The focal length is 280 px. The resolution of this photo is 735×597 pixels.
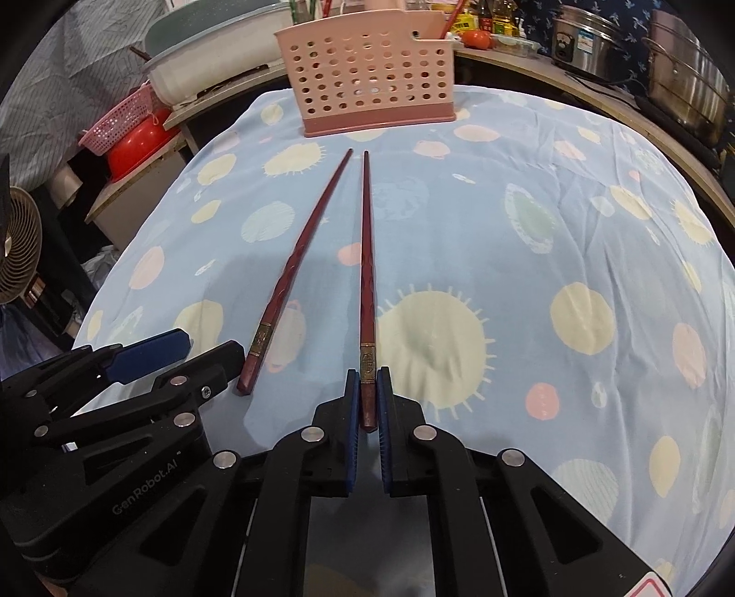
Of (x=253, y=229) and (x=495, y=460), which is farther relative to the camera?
(x=253, y=229)

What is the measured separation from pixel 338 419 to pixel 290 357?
6.3 cm

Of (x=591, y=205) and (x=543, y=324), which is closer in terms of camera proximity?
(x=543, y=324)

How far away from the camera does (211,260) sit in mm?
194

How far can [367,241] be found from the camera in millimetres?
176

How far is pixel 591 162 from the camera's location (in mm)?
202

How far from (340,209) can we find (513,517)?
0.205 metres

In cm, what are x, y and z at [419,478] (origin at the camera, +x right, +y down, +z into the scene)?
(1.3, 4.5, 6.5)

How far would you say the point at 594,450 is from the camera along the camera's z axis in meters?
0.091

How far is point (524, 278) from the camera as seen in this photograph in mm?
148

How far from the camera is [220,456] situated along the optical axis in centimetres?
6.4

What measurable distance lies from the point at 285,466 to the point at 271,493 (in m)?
0.010

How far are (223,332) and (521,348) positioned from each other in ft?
0.548

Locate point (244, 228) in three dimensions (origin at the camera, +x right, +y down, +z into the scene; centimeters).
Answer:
(-10.1, -6.5, 20.8)

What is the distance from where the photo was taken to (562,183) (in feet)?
0.612

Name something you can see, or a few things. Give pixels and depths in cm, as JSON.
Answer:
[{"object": "tablecloth", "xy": [528, 285], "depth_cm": 14.5}, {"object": "pink perforated utensil holder", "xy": [368, 78], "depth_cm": 23.0}]

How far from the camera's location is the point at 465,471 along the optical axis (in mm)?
61

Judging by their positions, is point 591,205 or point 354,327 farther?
point 591,205
